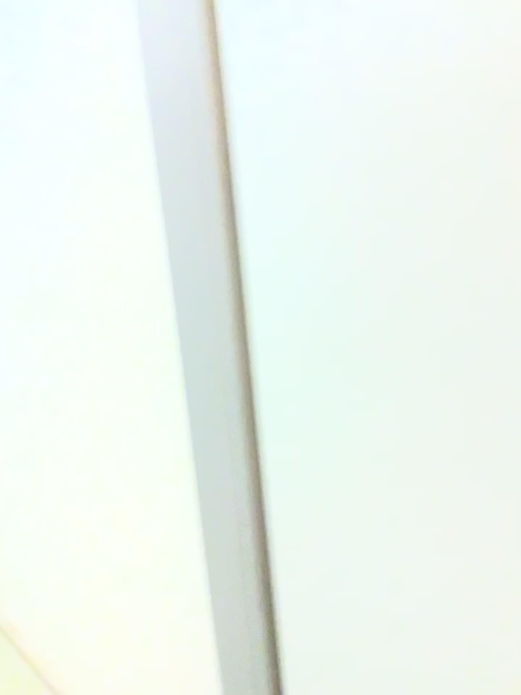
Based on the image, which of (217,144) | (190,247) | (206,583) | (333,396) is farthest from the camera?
(206,583)

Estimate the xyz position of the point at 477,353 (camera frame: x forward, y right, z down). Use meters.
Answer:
(0.29, 0.11, 0.01)

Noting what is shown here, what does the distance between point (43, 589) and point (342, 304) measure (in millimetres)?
1536

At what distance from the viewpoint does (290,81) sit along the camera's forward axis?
0.45m

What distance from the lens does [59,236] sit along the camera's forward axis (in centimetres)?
109

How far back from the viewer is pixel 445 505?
0.35 meters

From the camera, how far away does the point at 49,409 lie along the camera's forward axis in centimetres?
130

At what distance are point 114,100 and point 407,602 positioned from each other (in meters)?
0.79

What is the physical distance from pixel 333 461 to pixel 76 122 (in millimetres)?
763

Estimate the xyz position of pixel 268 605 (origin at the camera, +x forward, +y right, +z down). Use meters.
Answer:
(0.72, 0.01, 0.33)

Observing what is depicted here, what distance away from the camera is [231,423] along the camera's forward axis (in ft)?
2.34

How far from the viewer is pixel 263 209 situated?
0.55 meters

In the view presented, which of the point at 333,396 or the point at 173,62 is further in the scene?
the point at 173,62

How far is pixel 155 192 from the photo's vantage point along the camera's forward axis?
2.37 feet

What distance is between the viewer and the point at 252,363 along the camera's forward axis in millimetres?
631

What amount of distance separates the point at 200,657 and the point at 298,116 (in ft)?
3.35

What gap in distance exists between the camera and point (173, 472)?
996 mm

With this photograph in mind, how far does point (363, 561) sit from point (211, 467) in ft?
1.11

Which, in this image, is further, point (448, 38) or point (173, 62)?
point (173, 62)

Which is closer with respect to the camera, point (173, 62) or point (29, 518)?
point (173, 62)

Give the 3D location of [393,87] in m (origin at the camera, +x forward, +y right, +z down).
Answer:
(0.34, 0.08, -0.15)

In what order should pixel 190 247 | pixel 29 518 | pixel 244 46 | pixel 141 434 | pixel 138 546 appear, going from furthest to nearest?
1. pixel 29 518
2. pixel 138 546
3. pixel 141 434
4. pixel 190 247
5. pixel 244 46

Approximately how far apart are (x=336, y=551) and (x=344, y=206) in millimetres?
299
